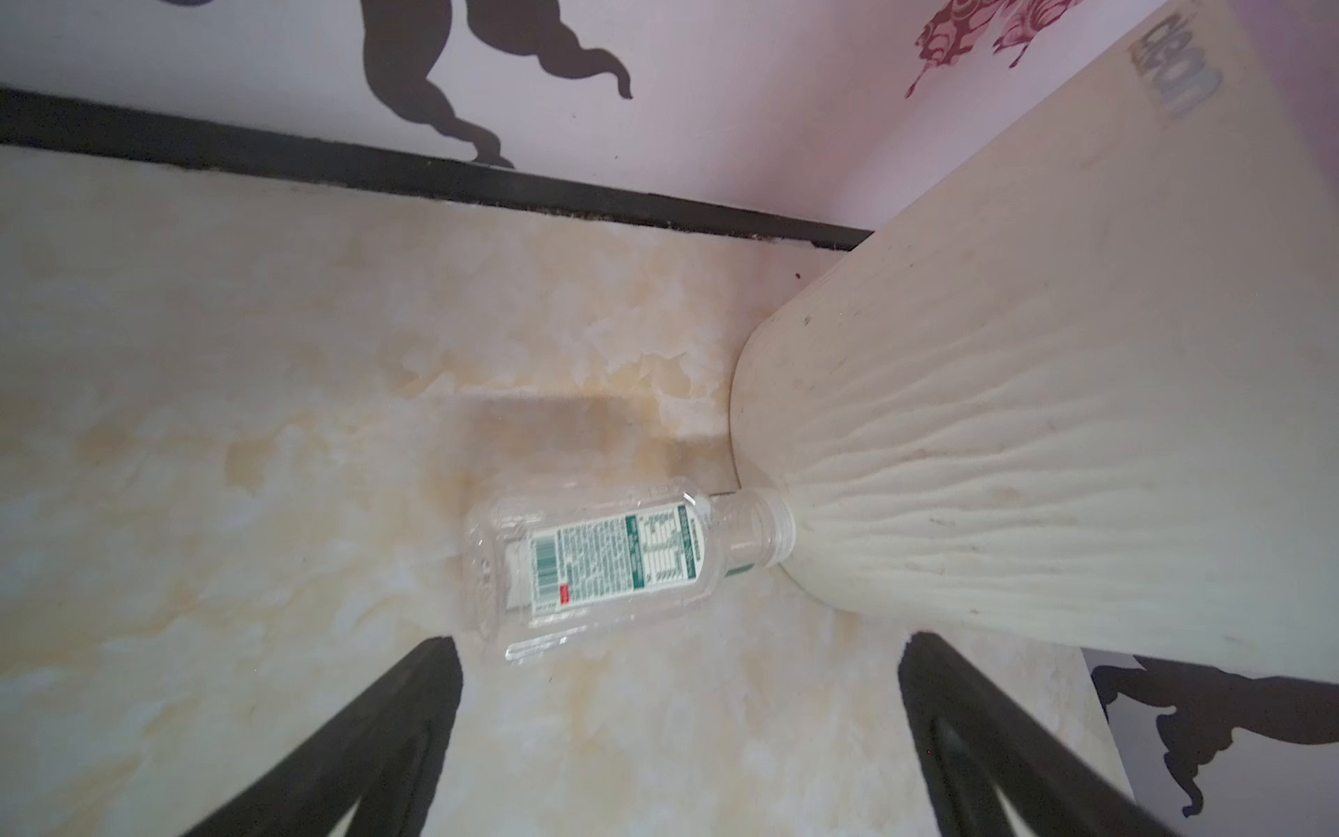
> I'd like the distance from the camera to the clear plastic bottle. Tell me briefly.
The clear plastic bottle has a depth from the camera of 0.166 meters.
